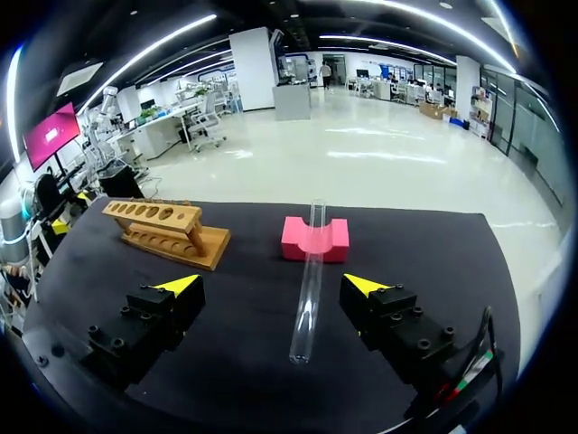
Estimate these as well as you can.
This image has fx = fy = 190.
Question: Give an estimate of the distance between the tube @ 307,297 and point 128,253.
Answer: 320 mm

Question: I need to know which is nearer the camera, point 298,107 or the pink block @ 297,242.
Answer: The pink block @ 297,242

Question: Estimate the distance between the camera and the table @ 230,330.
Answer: 174 mm

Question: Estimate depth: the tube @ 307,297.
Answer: 191 mm

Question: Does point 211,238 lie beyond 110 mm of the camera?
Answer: Yes

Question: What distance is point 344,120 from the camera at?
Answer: 3149 mm

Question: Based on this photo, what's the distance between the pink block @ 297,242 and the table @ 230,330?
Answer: 127 mm

